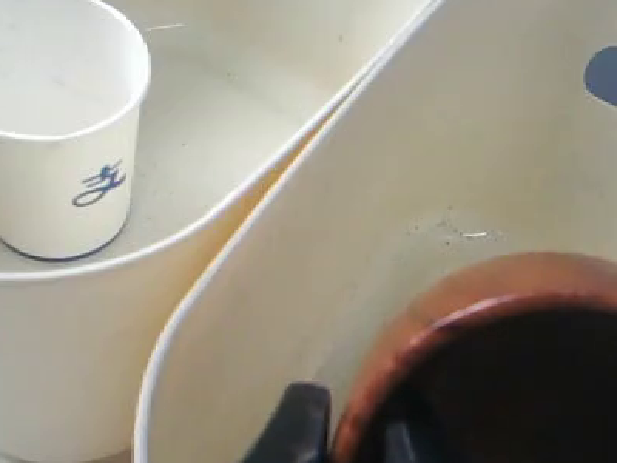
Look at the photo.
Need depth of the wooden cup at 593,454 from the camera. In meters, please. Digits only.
0.123
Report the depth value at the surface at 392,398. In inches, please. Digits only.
4.0
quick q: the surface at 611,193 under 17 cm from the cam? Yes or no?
no
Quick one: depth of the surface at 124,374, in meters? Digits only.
0.209
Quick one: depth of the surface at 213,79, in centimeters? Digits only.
39.4
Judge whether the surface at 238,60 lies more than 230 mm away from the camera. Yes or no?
yes
